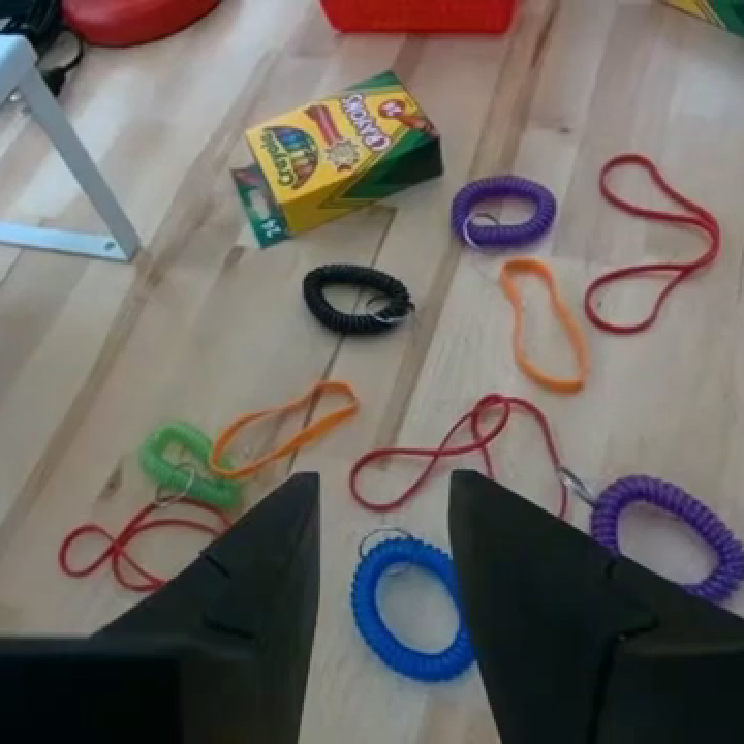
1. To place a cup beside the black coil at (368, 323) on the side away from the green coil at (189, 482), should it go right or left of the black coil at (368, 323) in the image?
right
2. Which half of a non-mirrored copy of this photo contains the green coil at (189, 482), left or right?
left
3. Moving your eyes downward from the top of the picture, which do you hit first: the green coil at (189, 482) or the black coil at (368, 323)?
the black coil
